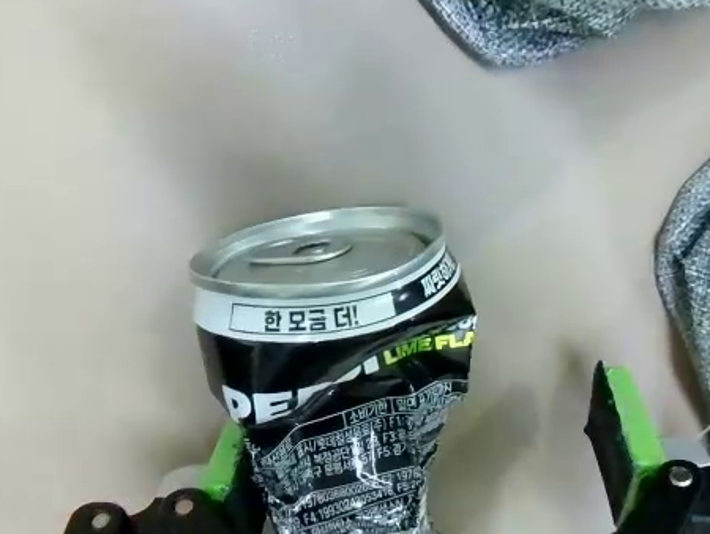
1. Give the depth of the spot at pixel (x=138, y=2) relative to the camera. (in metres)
0.126
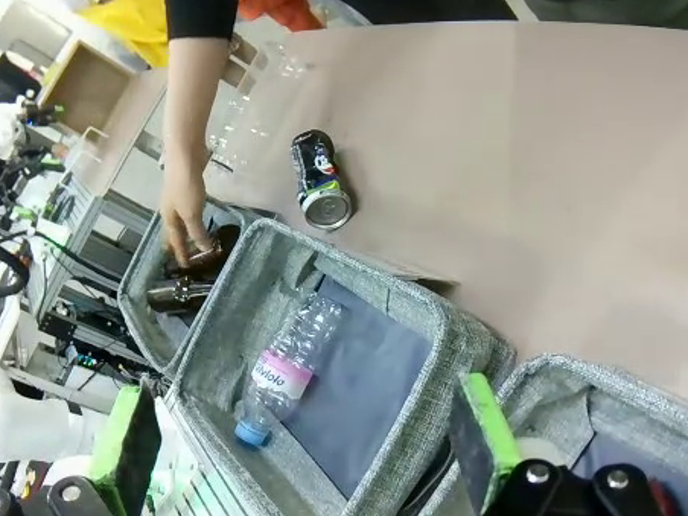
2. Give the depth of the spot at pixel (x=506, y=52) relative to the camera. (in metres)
0.573
